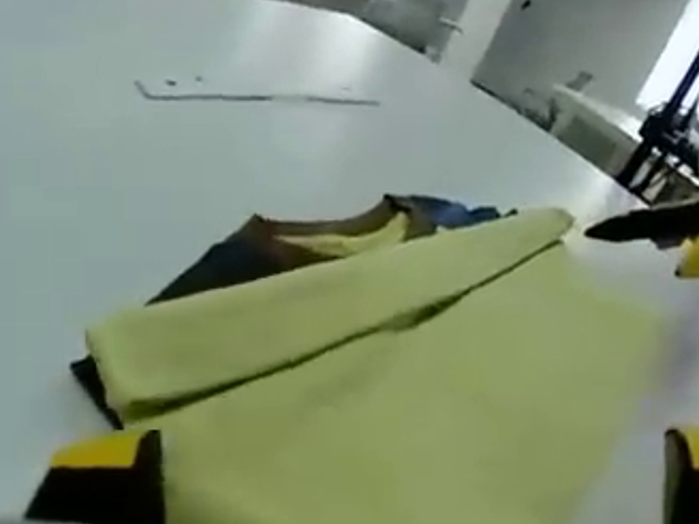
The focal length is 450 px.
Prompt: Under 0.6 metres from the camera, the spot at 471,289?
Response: Yep

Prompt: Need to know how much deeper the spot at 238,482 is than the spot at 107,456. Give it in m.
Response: Approximately 0.05 metres

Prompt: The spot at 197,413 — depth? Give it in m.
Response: Approximately 0.15 metres

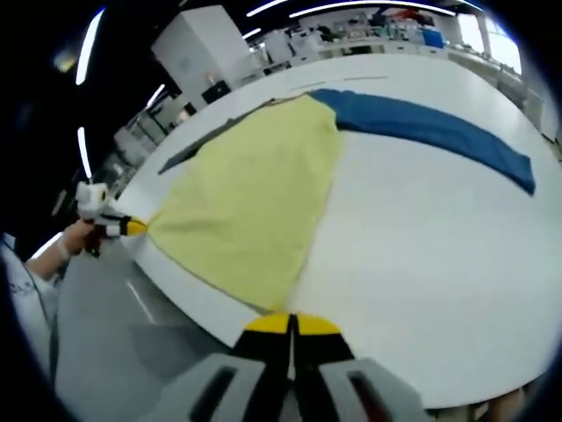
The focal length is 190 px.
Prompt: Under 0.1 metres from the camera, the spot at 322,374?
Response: Yep

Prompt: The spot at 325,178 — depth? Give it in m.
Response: Approximately 0.18 metres

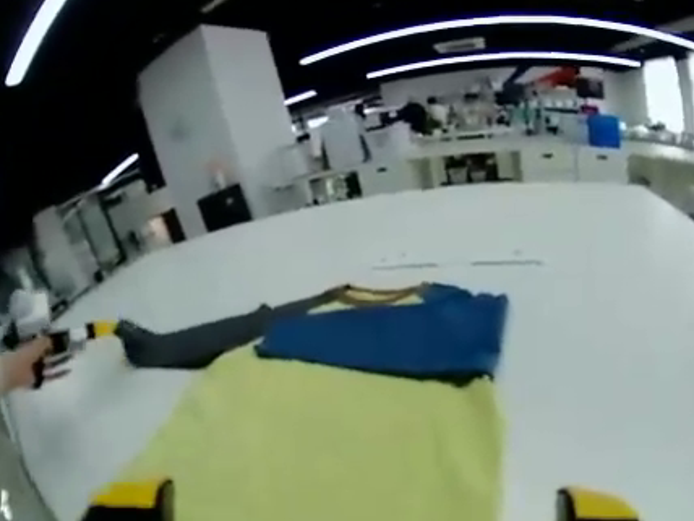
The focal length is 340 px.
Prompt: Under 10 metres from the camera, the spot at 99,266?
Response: Yep

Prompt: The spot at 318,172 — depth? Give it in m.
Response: Approximately 2.62 metres

